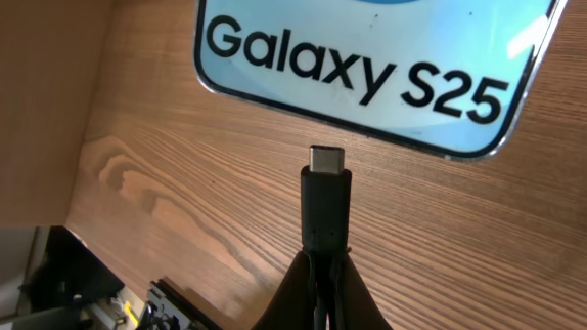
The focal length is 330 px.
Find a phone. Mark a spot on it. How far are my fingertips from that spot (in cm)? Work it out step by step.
Where the fingertips would meet: pixel (323, 266), depth: about 9.5 cm
Phone: pixel (390, 48), depth: about 6.4 cm
Ahead = object depth - fingertip depth = 6.4 - 9.5 = -3.1 cm
Right of the fingertips: about 1.3 cm
Down from the fingertips: about -5.3 cm
Distance = sqrt(ahead^2 + right^2 + down^2) = sqrt((-3.1)^2 + 1.3^2 + (-5.3)^2) = 6.3 cm
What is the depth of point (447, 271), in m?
0.300
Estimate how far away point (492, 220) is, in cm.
28.5
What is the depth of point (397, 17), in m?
0.063
